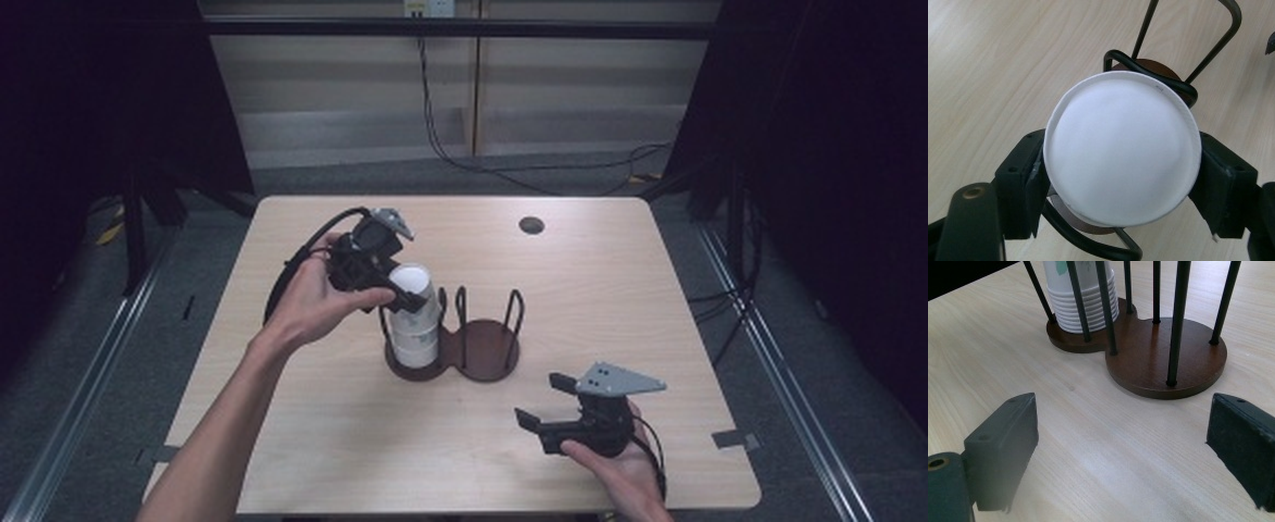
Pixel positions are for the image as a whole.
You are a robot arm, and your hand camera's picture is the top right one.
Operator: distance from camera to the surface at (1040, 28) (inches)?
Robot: 11.9
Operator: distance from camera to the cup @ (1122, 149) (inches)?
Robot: 3.1
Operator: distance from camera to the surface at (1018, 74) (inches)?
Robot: 11.1
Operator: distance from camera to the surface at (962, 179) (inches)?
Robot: 9.6
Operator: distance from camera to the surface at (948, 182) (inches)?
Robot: 9.6
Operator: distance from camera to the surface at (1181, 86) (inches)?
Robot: 5.7
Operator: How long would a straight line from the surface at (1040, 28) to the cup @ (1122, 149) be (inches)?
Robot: 10.9
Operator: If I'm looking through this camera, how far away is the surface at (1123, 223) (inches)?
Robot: 3.0
